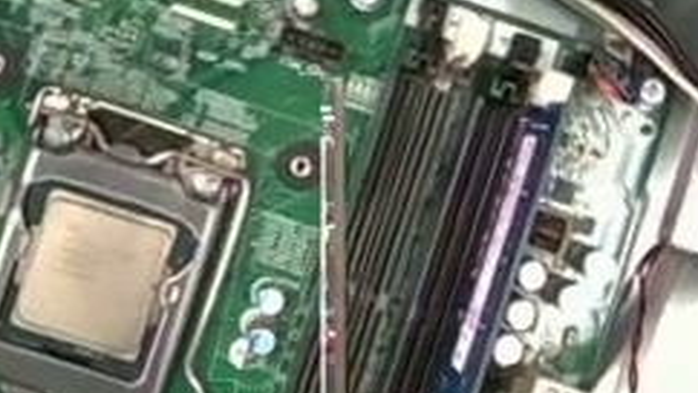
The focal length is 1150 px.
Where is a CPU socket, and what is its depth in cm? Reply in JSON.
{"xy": [131, 206], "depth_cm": 26.0}
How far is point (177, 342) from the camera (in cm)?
25.9
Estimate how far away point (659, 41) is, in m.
0.267
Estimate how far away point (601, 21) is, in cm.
26.8
